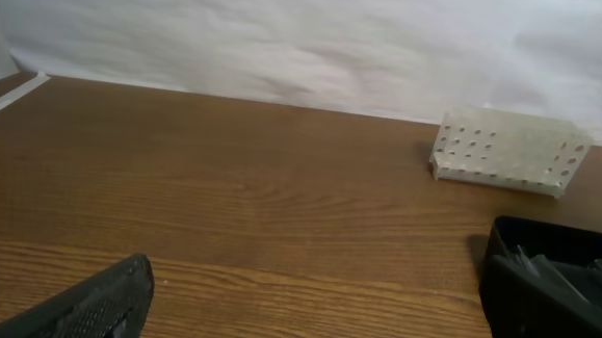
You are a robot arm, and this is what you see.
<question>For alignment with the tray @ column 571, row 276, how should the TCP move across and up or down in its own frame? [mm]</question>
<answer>right 250 millimetres / down 191 millimetres</answer>
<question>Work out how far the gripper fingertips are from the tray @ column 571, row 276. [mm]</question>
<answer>~369 millimetres</answer>
